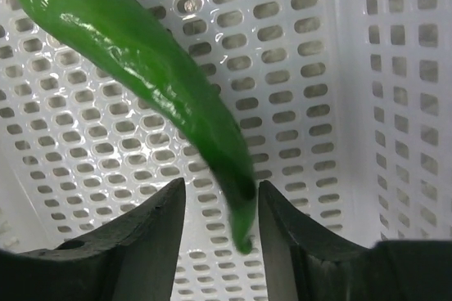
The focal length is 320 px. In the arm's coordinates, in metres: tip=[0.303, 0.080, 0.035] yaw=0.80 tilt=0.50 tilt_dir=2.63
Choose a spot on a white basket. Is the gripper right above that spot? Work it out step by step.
White basket: at (344, 59)
Going straight down, the gripper lands at: (219, 187)
Error right in the image ≈ 0.051 m
Error up in the image ≈ 0.057 m
Image right, in the arm's axes = (cos(yaw), sin(yaw)) = (cos(0.80), sin(0.80)) = (0.697, 0.717)
Image up, in the arm's axes = (-sin(yaw), cos(yaw)) = (-0.717, 0.697)
Move = error right · image right + error up · image up = 0.051 · (0.697, 0.717) + 0.057 · (-0.717, 0.697) = (-0.005, 0.076) m
New position = tip + move = (0.303, 0.080) + (-0.005, 0.076) = (0.298, 0.156) m
Length of the move = √((-0.005)² + 0.076²) = 0.076 m
Lined up (within 0.02 m)? 0.076 ≥ 0.02, so no
